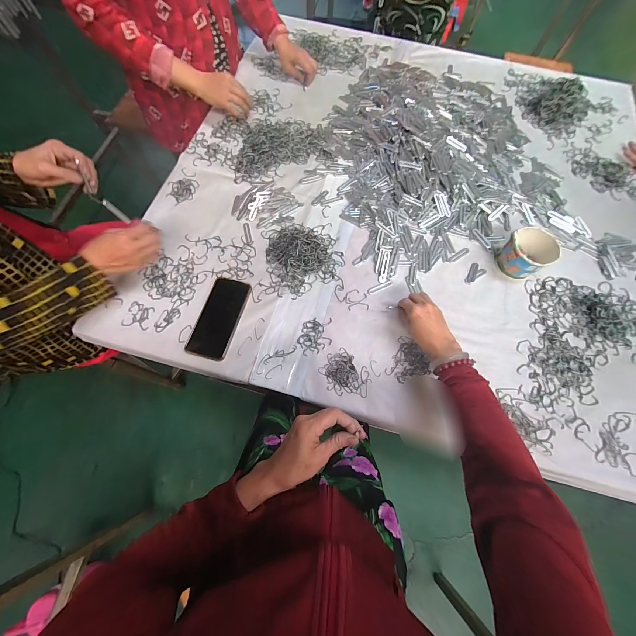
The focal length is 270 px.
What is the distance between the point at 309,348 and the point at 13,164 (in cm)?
58.5

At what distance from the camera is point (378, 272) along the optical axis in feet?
1.940

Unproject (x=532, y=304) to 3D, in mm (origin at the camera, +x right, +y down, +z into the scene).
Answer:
(467, -29, 585)

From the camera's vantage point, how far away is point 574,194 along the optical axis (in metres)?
0.690

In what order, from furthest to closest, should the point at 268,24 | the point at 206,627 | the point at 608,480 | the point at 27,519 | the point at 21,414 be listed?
the point at 21,414 → the point at 27,519 → the point at 268,24 → the point at 608,480 → the point at 206,627

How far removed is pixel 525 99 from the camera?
82.2 cm

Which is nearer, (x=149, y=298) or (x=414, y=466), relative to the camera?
(x=149, y=298)

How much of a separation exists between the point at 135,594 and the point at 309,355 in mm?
363

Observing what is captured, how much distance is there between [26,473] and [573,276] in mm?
2099

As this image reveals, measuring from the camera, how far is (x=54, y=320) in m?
0.440

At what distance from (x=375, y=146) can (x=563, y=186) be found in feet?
1.644

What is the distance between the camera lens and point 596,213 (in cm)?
66.4

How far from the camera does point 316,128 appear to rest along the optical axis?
2.466 ft

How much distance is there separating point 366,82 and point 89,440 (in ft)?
5.840

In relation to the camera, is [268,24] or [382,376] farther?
[268,24]

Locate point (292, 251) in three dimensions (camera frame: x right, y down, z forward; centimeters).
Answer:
(-5.3, -14.0, 56.6)

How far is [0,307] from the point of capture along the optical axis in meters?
0.386

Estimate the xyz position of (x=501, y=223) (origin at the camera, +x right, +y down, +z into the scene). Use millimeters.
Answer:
(442, -228, 648)

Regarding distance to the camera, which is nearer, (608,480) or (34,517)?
(608,480)

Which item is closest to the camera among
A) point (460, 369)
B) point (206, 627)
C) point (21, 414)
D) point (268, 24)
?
point (206, 627)

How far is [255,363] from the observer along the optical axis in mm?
514

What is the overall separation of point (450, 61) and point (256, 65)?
63.3 cm

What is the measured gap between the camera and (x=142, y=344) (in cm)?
51.9
